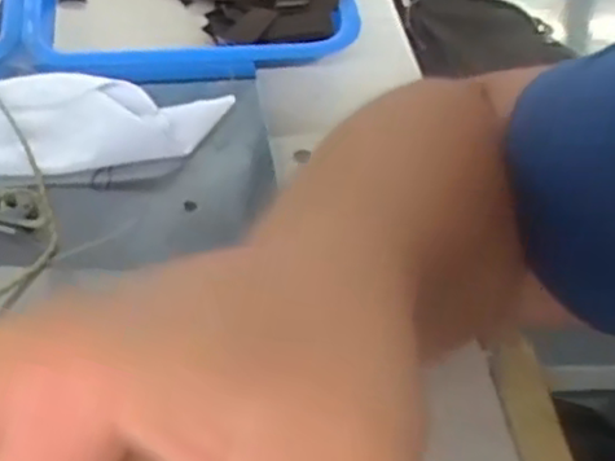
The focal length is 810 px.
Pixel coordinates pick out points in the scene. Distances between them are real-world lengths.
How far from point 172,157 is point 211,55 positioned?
88 mm

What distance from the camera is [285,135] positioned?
0.52 meters

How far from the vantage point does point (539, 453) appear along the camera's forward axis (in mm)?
414

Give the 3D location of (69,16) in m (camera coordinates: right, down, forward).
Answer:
(-0.169, -0.155, 0.557)

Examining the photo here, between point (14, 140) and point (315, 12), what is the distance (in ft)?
0.73

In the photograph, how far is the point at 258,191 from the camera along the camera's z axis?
47.0cm

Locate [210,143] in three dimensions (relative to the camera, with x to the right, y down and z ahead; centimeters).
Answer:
(-5.7, -5.1, 47.4)

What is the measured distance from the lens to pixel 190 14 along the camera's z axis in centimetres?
57.3

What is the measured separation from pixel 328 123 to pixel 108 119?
0.15 m

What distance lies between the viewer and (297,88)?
1.774ft

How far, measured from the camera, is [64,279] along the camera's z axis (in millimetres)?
405

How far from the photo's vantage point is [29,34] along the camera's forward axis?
0.51 m

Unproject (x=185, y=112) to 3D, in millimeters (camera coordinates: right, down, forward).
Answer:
(-73, -72, 485)

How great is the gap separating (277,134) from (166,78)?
0.08 metres

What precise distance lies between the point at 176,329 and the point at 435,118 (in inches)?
9.82

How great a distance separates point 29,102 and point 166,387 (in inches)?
14.77

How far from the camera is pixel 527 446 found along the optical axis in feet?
1.36

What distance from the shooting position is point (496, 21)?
2.141 feet
